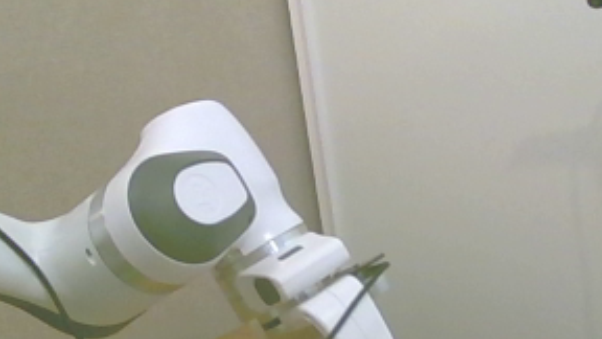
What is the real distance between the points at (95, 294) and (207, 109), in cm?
16.9
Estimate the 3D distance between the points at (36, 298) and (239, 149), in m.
0.189
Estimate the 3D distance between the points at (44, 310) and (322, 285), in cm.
21.1
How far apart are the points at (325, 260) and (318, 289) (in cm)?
2.3
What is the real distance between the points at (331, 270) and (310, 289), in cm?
2.1
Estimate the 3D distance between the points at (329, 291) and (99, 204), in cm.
17.5
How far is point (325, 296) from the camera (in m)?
0.606
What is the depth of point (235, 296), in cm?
66.2
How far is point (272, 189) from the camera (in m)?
0.671
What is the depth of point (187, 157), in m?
0.588
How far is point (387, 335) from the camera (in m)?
0.611
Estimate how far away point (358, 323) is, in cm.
60.5
